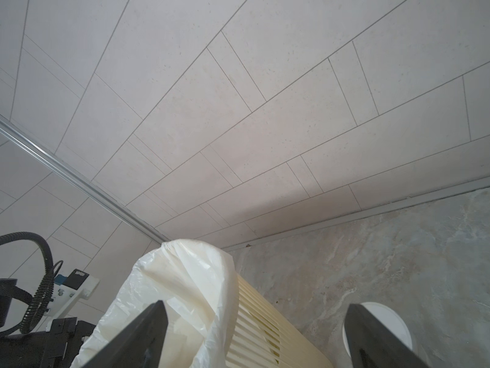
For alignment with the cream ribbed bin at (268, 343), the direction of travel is right.
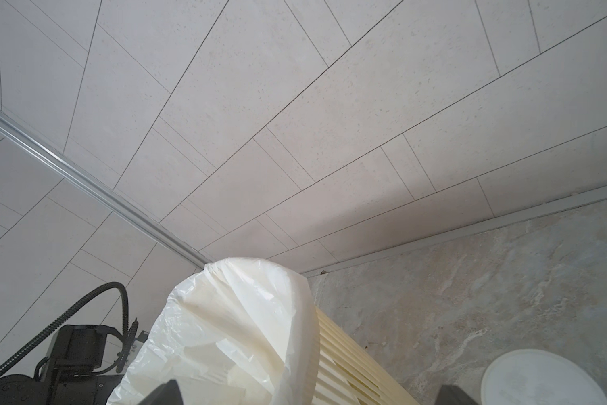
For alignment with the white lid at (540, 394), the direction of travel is right.
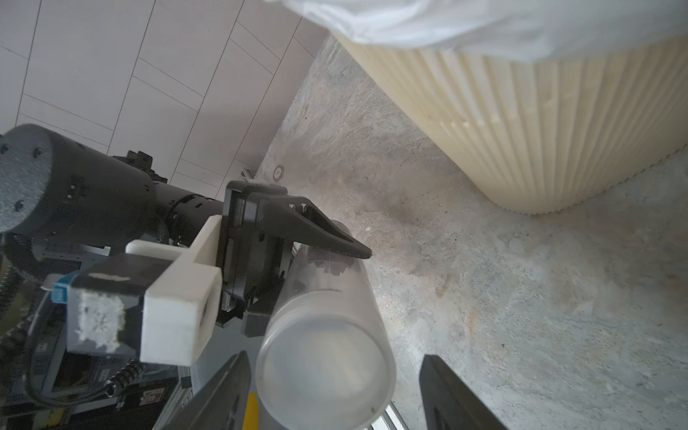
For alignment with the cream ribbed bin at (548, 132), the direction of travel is right.
